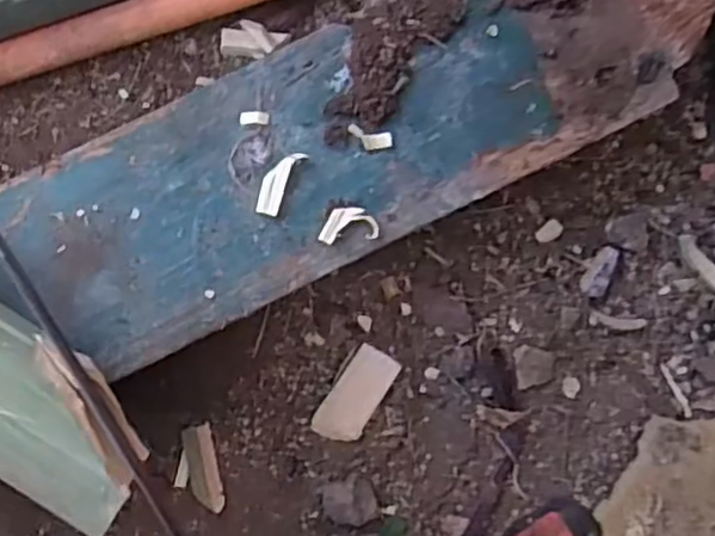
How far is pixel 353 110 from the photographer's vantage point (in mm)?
374

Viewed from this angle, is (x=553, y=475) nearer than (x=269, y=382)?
No

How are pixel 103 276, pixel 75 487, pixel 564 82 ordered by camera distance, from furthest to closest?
pixel 564 82
pixel 103 276
pixel 75 487

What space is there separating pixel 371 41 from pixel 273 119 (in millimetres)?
62

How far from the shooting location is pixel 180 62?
408mm

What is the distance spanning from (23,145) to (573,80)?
0.29 m

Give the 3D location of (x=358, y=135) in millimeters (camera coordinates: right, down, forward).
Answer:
(-1, -66, 379)

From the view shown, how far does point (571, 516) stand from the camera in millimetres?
481

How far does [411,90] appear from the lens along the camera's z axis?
38.7 cm

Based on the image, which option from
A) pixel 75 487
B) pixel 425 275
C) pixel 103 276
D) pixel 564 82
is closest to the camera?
pixel 75 487

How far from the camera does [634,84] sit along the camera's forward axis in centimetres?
41.3

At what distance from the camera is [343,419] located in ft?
1.45

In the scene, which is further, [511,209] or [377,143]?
[511,209]

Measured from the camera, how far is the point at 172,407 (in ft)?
1.36

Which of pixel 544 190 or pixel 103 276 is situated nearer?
pixel 103 276

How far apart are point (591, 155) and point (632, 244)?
0.186 feet

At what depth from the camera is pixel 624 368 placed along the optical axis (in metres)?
0.49

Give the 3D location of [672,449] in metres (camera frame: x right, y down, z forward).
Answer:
(0.179, 0.105, 0.483)

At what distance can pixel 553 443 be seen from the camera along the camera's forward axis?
48.1 cm

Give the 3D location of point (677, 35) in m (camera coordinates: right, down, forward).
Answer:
(0.161, -0.120, 0.422)

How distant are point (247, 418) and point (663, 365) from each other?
249 millimetres

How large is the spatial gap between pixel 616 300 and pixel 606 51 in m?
0.15

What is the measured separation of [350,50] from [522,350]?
201 millimetres
